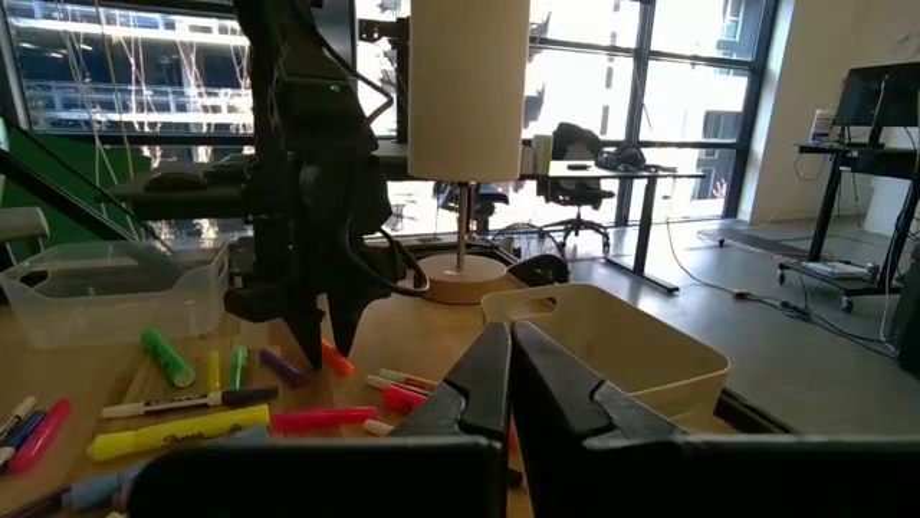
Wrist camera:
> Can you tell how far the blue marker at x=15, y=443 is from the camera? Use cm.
34.1 cm
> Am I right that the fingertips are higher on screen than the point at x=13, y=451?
yes
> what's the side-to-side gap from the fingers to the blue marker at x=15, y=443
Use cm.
34.6 cm to the left
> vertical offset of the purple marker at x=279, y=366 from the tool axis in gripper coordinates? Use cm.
20.4 cm down
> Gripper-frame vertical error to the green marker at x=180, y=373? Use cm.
19.5 cm down
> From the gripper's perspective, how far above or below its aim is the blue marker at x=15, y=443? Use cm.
19.0 cm down
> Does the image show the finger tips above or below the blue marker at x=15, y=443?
above
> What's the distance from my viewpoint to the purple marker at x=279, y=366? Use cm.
46.0 cm
